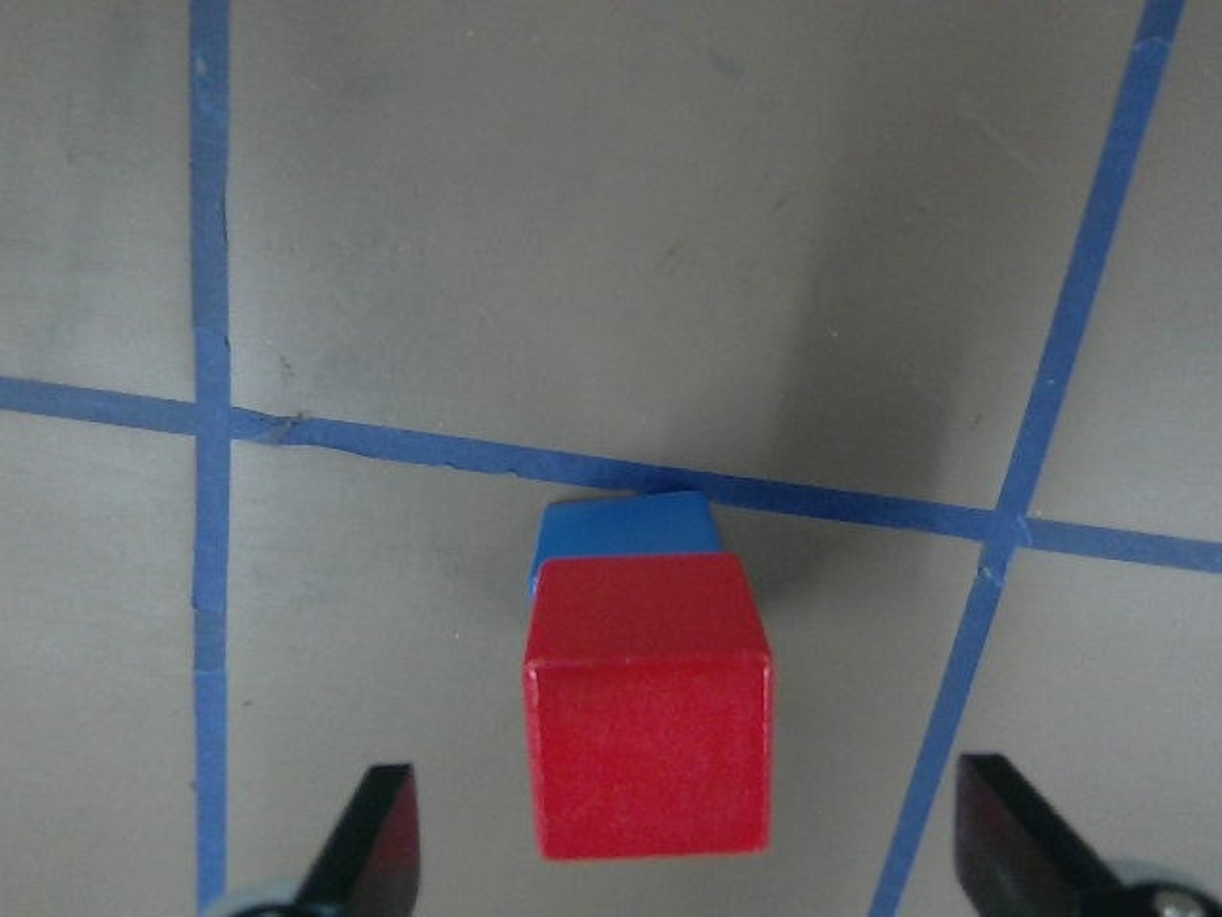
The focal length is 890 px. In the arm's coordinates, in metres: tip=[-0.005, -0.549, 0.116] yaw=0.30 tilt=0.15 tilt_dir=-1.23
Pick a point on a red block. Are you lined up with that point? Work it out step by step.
Red block: at (646, 673)
Where the gripper would land: (673, 726)
Offset right in the picture ~ -0.006 m
Offset up in the picture ~ 0.012 m
Picture right, in the arm's axes = (cos(yaw), sin(yaw)) = (cos(0.30), sin(0.30)) = (0.955, 0.296)
Picture up, in the arm's axes = (-sin(yaw), cos(yaw)) = (-0.296, 0.955)
Move = offset right * picture right + offset up * picture up = -0.006 * (0.955, 0.296) + 0.012 * (-0.296, 0.955) = (-0.009, 0.010) m
Goal = tip + move = (-0.005, -0.549) + (-0.009, 0.010) = (-0.014, -0.539) m
Distance to move = sqrt((-0.009)**2 + 0.010**2) = 0.013 m
Lined up (within 0.02 m)? 0.013 < 0.02, so yes
